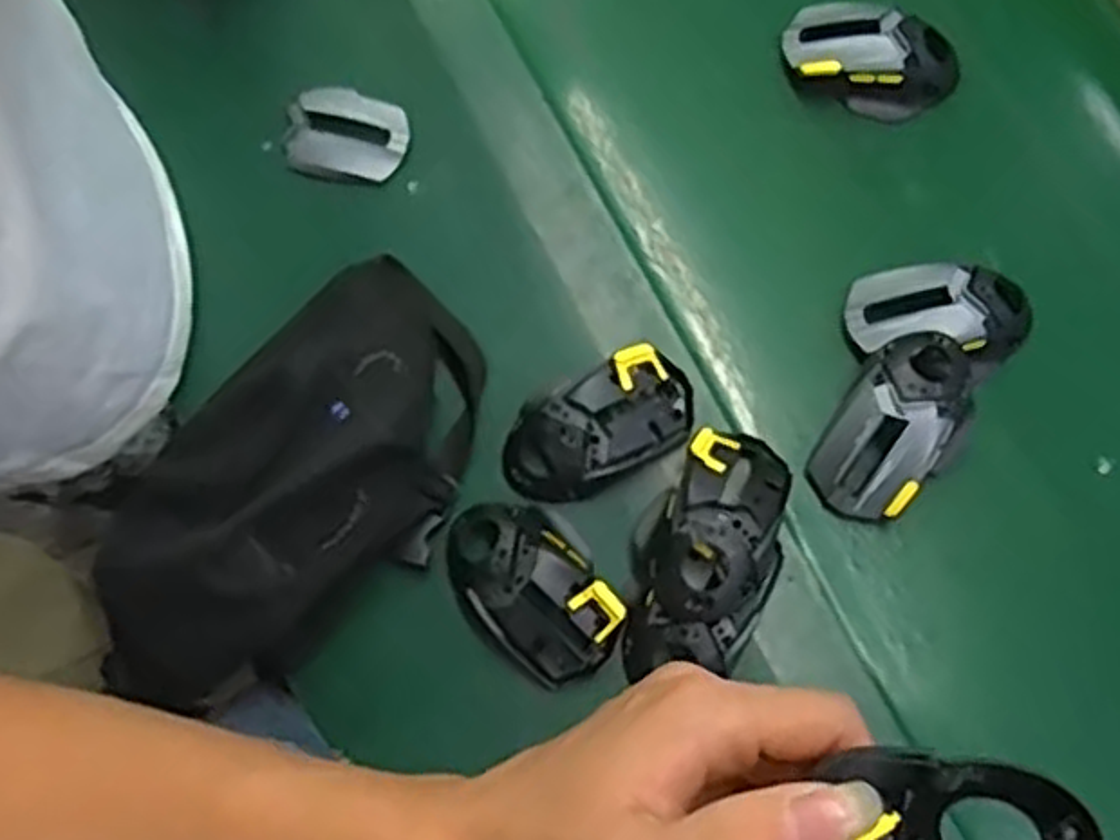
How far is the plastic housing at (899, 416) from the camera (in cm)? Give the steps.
Opposite edges: (948, 337), (837, 516)
Actual size ≈ 12.7 cm
Apparent size = √((948 - 837)² + (516 - 337)²) = 211 px
Focal length ≈ 1100 px
Distance from the camera = focal length × actual size / apparent size = 1100 × 12.7 / 211 = 66.2 cm
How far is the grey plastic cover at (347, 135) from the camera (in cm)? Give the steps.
Opposite edges: (284, 137), (411, 137)
Actual size ≈ 8.3 cm
Apparent size = 411 - 284 = 127 px
Distance from the camera = focal length × actual size / apparent size = 1100 × 8.3 / 127 = 71.9 cm
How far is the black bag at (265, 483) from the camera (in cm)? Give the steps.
Opposite edges: (467, 328), (107, 691)
Actual size ≈ 29.2 cm
Apparent size = √((467 - 107)² + (691 - 328)²) = 511 px
Distance from the camera = focal length × actual size / apparent size = 1100 × 29.2 / 511 = 62.9 cm
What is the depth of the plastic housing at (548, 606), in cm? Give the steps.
Opposite edges: (469, 507), (595, 673)
Actual size ≈ 12.0 cm
Apparent size = √((595 - 469)² + (673 - 507)²) = 208 px
Distance from the camera = focal length × actual size / apparent size = 1100 × 12.0 / 208 = 63.5 cm
